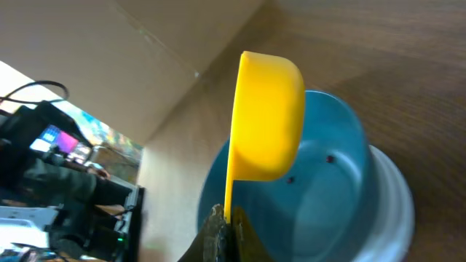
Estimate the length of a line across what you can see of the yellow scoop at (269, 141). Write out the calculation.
Real size ≈ 2.9 cm
Edge pixels: (231, 136), (298, 145)
Size in pixels = √((298 − 231)² + (145 − 136)²) = 68 px
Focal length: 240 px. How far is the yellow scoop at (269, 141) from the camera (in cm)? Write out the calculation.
Depth = focal length × real size / size in pixels = 240 × 2.9 / 68 = 10.2 cm
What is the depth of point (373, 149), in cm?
22.1
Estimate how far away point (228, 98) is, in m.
0.616
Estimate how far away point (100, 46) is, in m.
0.831
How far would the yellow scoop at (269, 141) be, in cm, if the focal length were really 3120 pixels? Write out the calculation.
Depth = focal length × real size / size in pixels = 3120 × 2.9 / 68 = 133.1 cm
